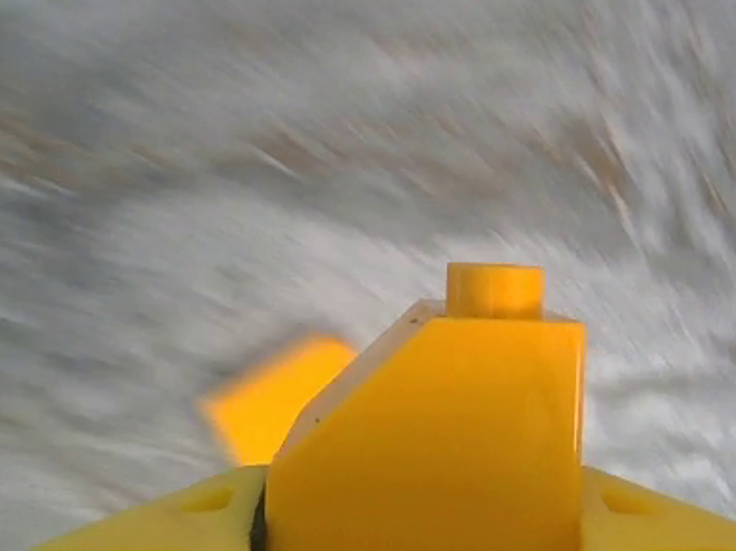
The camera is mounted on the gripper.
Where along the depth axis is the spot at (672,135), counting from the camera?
245 mm
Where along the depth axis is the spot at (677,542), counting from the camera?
70 mm
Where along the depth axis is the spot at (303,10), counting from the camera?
247 mm
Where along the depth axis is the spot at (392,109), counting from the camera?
242 mm
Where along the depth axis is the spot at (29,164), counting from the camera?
234 mm
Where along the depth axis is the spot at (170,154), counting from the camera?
236 mm
